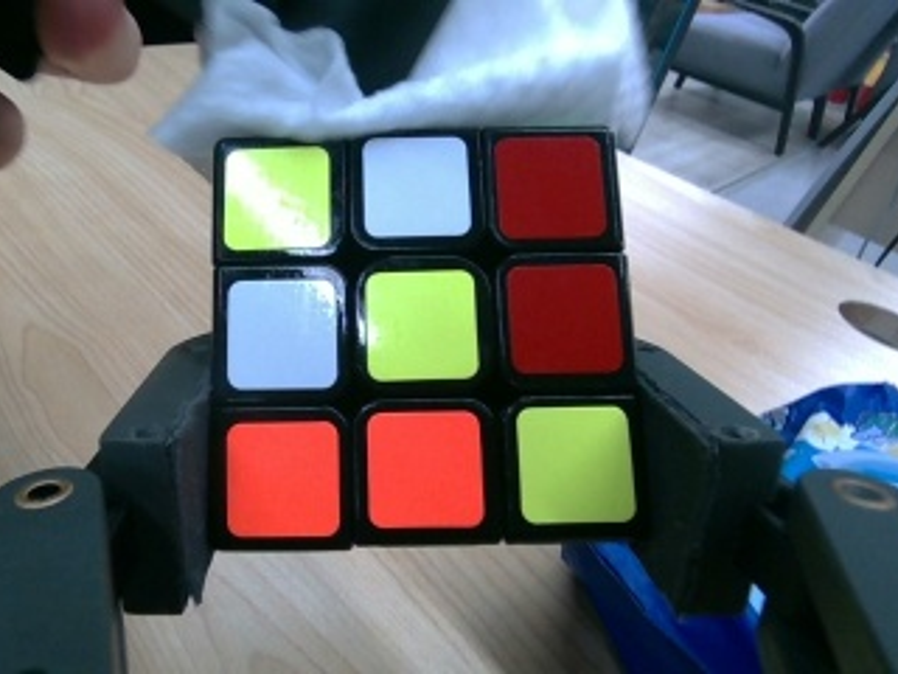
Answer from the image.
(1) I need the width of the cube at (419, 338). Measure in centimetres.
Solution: 5.7
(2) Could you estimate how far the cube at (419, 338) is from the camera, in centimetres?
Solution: 8.3
